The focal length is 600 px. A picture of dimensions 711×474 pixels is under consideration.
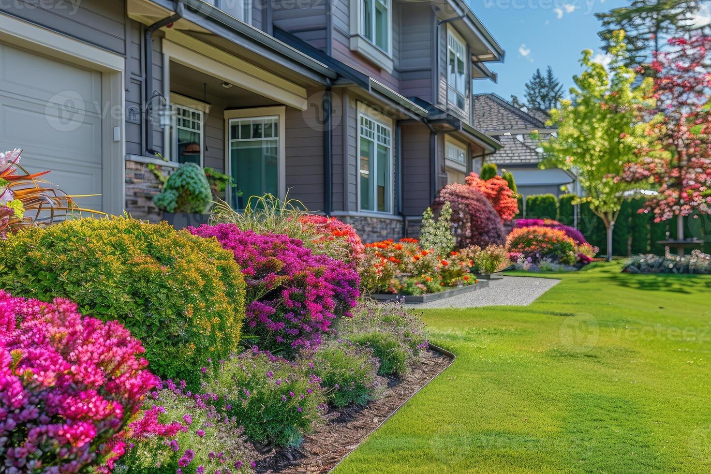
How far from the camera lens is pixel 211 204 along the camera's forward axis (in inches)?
310

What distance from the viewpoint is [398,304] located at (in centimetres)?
655

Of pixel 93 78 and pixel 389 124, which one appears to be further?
pixel 389 124

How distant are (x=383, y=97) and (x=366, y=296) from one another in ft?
16.2

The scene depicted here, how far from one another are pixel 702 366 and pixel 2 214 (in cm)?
589

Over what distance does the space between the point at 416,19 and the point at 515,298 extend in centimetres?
909

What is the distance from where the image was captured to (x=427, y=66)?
52.3ft

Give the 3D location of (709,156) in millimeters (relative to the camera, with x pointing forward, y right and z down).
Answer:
(16562, 9720, -2212)

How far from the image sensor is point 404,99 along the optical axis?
1295 cm

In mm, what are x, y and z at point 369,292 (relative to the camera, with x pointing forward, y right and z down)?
(8641, 198, 801)

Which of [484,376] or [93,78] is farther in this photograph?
[93,78]

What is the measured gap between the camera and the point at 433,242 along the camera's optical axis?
13383 millimetres

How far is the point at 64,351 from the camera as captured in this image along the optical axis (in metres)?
2.08

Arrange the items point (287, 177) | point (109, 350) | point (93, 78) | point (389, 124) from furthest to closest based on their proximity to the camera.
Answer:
point (389, 124) > point (287, 177) > point (93, 78) > point (109, 350)

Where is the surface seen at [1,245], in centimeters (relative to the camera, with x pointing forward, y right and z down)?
(304, -179, 5)

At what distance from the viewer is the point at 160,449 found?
245cm

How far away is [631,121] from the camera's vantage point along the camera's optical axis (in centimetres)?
2042

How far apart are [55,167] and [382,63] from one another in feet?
30.6

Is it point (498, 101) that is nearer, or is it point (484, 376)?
point (484, 376)

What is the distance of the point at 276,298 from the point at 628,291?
30.0 feet

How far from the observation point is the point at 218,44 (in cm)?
884

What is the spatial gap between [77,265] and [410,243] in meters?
9.44

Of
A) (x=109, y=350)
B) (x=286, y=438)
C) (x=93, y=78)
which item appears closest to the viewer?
(x=109, y=350)
